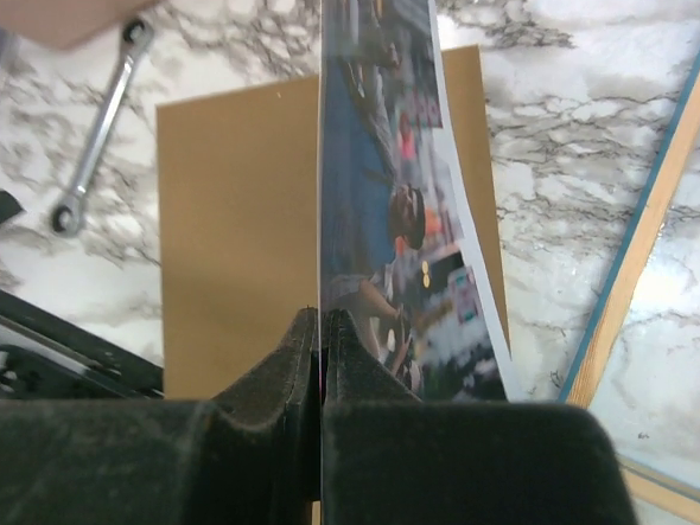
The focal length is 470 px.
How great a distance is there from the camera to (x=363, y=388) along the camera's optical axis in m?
0.084

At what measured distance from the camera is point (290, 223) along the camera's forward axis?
0.409 m

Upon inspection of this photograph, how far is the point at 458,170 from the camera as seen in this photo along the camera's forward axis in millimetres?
378

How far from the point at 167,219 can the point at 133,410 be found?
436 millimetres

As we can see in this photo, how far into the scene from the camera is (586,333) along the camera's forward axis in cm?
34.7

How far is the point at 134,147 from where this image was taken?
0.454 m

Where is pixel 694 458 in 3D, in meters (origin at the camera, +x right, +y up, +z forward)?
(0.245, -0.139, 0.331)

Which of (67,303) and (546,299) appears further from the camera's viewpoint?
(67,303)

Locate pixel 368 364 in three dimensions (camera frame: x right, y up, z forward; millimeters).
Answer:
(4, -21, 97)

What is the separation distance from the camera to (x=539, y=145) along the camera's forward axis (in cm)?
36.9

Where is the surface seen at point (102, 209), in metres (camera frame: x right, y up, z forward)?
(-0.246, 0.053, 0.458)

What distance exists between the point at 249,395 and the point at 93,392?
436 mm

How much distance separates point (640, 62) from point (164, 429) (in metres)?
0.435

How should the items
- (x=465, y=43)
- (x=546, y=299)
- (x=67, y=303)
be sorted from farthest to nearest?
(x=67, y=303)
(x=465, y=43)
(x=546, y=299)

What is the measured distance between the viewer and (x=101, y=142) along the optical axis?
0.460 meters

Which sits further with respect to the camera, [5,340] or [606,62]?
[5,340]

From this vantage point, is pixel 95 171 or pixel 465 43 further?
pixel 95 171

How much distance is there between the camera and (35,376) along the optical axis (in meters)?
0.454

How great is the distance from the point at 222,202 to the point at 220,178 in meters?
0.023

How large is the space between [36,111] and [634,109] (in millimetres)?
569

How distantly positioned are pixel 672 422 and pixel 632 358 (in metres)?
0.051

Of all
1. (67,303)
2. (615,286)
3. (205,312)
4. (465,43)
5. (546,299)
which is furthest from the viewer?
(67,303)

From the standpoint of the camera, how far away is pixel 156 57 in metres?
0.455
